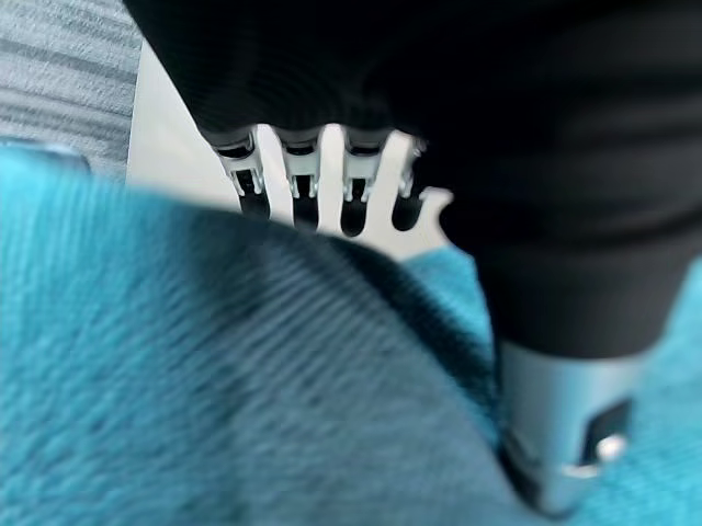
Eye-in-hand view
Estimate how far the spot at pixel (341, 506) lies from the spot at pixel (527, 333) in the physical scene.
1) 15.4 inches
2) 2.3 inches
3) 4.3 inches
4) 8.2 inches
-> 2
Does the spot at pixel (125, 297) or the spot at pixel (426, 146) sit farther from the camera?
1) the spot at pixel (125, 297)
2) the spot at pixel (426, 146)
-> 1
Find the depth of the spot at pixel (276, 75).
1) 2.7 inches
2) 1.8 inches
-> 1
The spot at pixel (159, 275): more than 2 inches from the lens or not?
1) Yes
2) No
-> 1
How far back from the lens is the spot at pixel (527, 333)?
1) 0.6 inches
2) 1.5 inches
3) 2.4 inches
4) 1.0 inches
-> 3
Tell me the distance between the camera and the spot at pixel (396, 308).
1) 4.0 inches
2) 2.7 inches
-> 1
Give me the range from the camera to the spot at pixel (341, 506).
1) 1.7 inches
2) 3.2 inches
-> 2
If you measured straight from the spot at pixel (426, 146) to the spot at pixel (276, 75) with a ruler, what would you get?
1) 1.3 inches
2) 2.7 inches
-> 1
